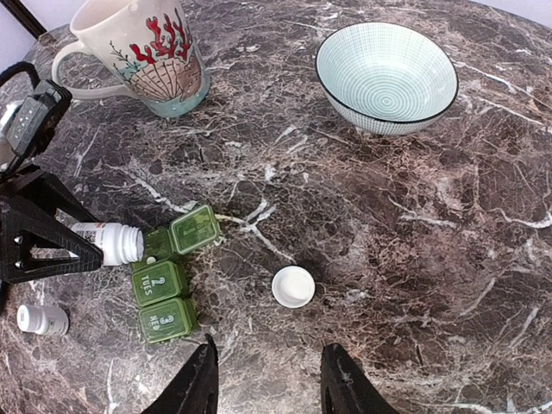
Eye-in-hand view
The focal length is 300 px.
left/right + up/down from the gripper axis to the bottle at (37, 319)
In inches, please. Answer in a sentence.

To center the bottle at (37, 319) on the tool axis, the gripper moves 8.4in to the left and 3.7in down.

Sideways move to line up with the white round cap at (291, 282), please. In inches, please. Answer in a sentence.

Relative to the jaws, the side-to-side position of the white round cap at (291, 282) is 0.6in to the right.

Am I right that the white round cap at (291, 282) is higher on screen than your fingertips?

Yes.

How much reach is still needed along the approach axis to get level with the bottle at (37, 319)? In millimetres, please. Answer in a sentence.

Ignoring sideways offset, the bottle at (37, 319) is ahead of the fingertips along the tool axis by 76mm.

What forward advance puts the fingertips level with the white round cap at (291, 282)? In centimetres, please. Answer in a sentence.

Projected onto the approach axis, the distance from the fingertips to the white round cap at (291, 282) comes to 10.0cm.

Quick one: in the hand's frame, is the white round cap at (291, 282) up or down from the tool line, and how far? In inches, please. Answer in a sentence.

The up/down offset of the white round cap at (291, 282) from the tool axis, in the gripper frame, is 1.9in down.

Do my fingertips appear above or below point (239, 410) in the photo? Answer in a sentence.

In the photo, the fingertips are above point (239, 410).

